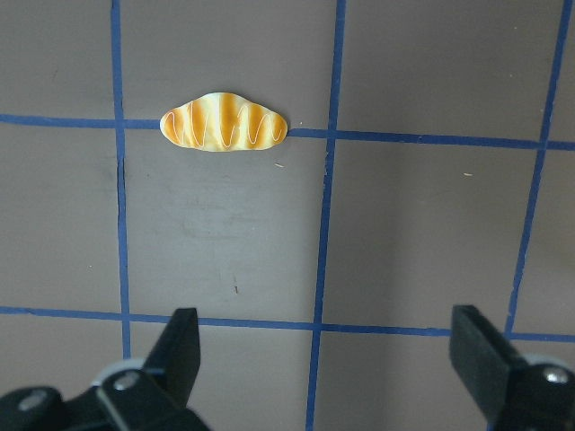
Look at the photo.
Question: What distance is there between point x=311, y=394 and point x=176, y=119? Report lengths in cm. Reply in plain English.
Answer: From point x=311, y=394 to point x=176, y=119 it is 38.1 cm.

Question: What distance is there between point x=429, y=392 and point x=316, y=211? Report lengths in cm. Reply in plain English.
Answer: From point x=429, y=392 to point x=316, y=211 it is 28.4 cm.

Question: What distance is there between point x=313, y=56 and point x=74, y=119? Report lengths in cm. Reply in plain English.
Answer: From point x=313, y=56 to point x=74, y=119 it is 27.6 cm.

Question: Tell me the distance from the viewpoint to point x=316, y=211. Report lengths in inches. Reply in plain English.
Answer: The z-distance from the camera to point x=316, y=211 is 19.4 in.

